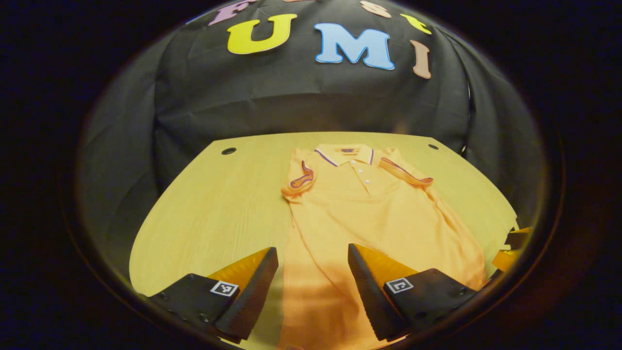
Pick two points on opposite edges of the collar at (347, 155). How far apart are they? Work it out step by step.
Real span ~ 15.9 cm
Edge pixels: (319, 155), (373, 155)
Apparent span = 373 - 319 = 54 px
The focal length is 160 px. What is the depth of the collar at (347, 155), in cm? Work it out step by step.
Distance = focal length * real span / apparent span = 160 * 15.9 / 54 = 47.1 cm
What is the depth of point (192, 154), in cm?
66.9
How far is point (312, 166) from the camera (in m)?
0.375
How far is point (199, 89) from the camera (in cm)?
47.7
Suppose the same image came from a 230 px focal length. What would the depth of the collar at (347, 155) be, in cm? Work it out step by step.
Distance = focal length * real span / apparent span = 230 * 15.9 / 54 = 67.7 cm
